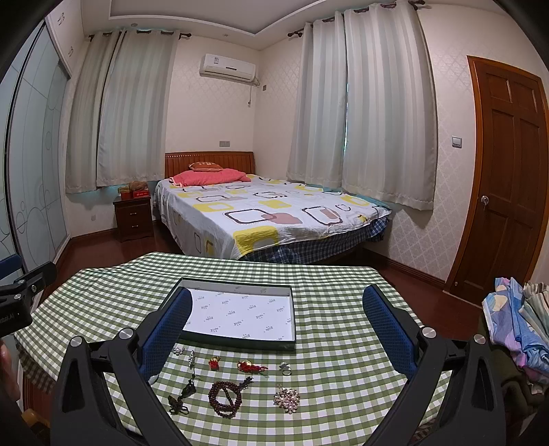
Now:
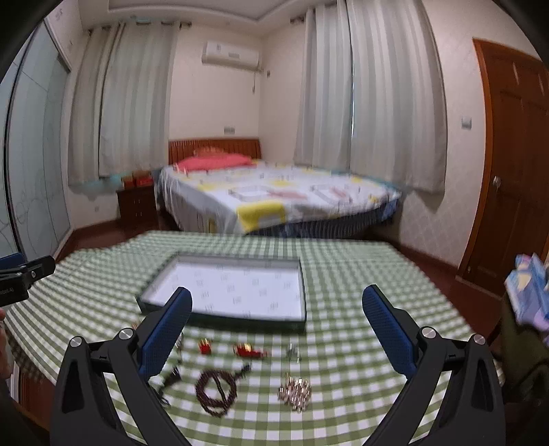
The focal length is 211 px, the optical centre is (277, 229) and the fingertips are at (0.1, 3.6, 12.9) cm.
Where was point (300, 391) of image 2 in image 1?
[291, 397]
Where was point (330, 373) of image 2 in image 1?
[315, 384]
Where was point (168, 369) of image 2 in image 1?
[184, 381]
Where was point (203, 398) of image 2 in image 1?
[215, 404]
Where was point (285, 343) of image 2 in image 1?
[279, 360]
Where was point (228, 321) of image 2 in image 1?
[231, 341]
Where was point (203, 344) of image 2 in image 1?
[212, 361]
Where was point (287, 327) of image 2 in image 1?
[280, 346]
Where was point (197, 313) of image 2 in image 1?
[204, 335]
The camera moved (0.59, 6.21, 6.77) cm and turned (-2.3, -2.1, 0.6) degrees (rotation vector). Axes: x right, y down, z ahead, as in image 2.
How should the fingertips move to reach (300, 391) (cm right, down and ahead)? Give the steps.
Same point in image 1: (291, 397)
Lens distortion: too large to triangulate
Depth by eye ≈ 22.5 cm
Right of the camera ≈ 3.2 cm
Down from the camera ≈ 22.1 cm
Offset = (right, down, depth) − fingertips = (3.2, 22.1, 22.5) − (0.1, 3.6, 12.9) = (3.1, 18.5, 9.6) cm
Is that point where the fingertips would close? no
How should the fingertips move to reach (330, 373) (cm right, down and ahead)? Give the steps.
Same point in image 1: (315, 384)
Lens distortion: too large to triangulate
Depth by eye ≈ 25.2 cm
Right of the camera ≈ 7.8 cm
Down from the camera ≈ 21.3 cm
Offset = (right, down, depth) − fingertips = (7.8, 21.3, 25.2) − (0.1, 3.6, 12.9) = (7.7, 17.7, 12.3) cm
Is that point where the fingertips would close? no
